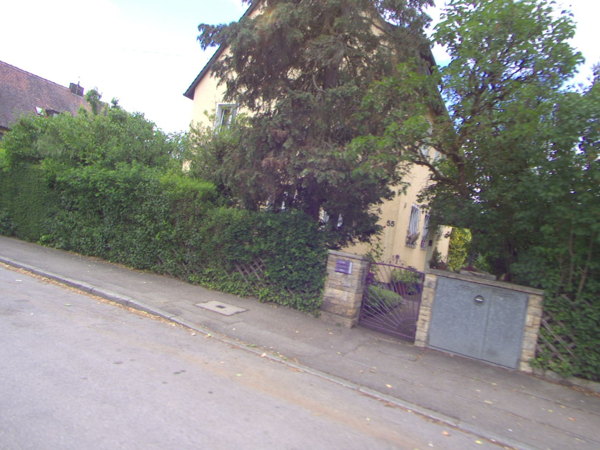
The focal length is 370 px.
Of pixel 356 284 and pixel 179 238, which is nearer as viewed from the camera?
pixel 356 284

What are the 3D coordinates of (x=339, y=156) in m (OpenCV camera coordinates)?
(0.62, -1.01, 5.71)

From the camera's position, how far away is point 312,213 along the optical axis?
24.5 ft

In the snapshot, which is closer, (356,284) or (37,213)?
(356,284)

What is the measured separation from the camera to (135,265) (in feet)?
28.6

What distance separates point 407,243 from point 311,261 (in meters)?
6.34

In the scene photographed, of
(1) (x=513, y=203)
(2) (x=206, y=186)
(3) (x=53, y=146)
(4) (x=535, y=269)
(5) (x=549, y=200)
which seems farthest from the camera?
(3) (x=53, y=146)

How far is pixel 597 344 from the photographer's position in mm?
4488

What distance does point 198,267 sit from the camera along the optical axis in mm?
7861

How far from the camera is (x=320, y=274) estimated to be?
21.3 ft

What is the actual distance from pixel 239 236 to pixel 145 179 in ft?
9.19

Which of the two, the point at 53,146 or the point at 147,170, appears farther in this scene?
the point at 53,146

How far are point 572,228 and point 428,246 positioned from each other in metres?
11.6

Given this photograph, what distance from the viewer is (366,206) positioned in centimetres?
701

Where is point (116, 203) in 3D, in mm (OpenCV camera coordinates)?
(-4316, -491, 8953)

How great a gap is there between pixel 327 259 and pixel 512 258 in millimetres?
3029

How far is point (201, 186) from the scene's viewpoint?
7.78m

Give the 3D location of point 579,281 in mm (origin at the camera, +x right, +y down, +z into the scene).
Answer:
(3661, 713, 4674)

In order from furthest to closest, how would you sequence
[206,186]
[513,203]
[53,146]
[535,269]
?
1. [53,146]
2. [206,186]
3. [513,203]
4. [535,269]

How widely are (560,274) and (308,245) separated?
4.05 metres

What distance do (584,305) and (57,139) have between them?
40.8ft

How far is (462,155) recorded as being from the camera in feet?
18.1

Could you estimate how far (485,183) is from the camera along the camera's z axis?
20.0 feet
